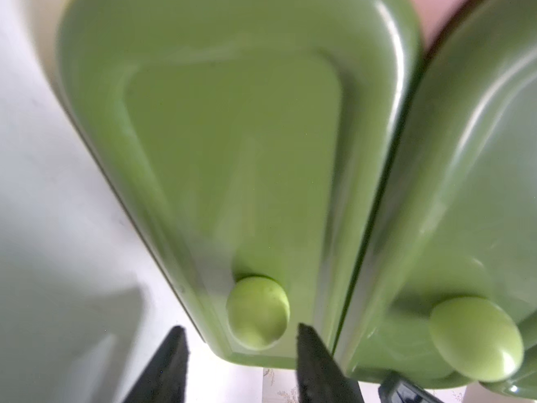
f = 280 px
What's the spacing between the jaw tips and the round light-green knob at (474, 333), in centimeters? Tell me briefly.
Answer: My estimate: 7 centimeters.
